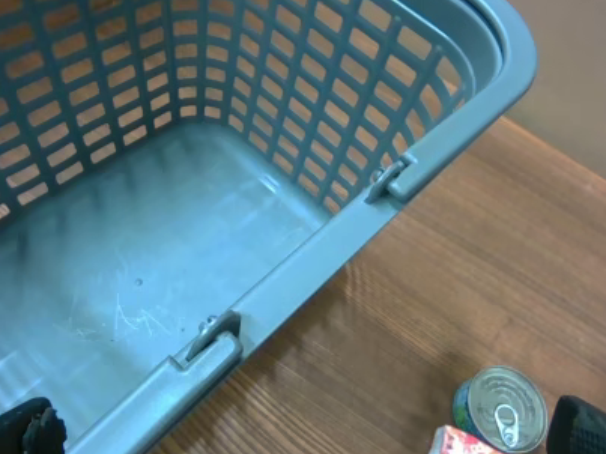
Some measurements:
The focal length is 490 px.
Tell me how far the end effector's fingertips are from the basket @ (130, 151). In meters, please.
=> 0.436 metres
Is the can @ (501, 411) beyond where the jaws end up after a 0.1 metres advance along their pointing direction?
=> Yes
Side offset from my fingertips to the can @ (501, 411)? In meters, please.
=> Right 0.172 metres
